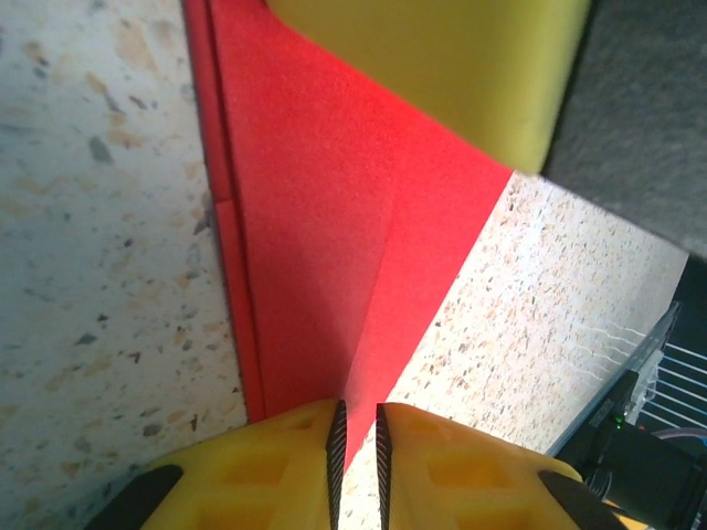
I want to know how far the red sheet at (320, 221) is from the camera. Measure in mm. about 73 mm
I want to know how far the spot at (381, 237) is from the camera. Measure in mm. about 86 mm
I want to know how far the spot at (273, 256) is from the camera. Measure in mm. about 69 mm
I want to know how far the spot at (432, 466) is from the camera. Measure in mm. about 66 mm
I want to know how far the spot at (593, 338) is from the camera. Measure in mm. about 260 mm
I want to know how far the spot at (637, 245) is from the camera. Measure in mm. about 267 mm
